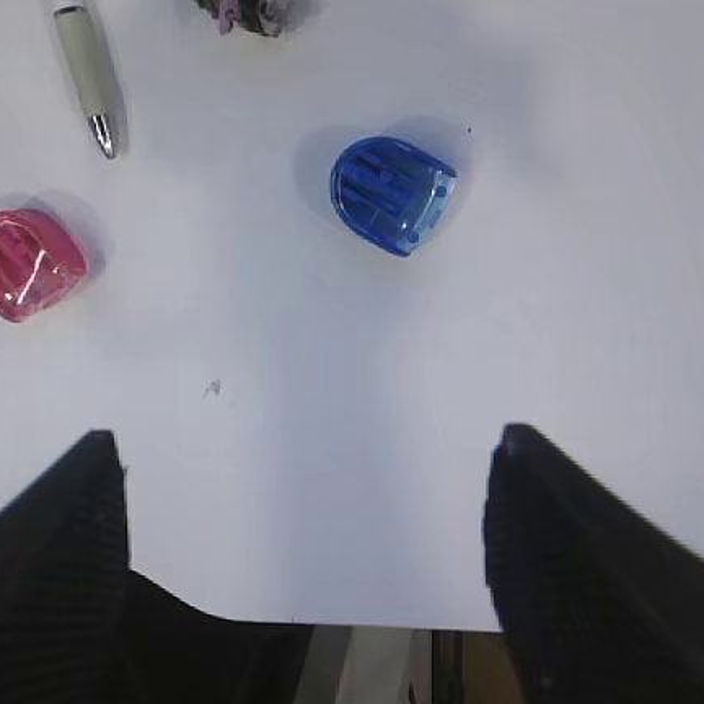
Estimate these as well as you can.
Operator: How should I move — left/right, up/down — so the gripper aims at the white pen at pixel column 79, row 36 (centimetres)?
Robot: left: 7.7 centimetres / up: 3.3 centimetres
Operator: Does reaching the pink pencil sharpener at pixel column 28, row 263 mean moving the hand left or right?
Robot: left
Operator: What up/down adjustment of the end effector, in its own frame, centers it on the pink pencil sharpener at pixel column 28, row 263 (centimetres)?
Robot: down: 4.5 centimetres
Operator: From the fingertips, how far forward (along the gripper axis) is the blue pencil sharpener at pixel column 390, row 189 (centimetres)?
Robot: 16.3 centimetres
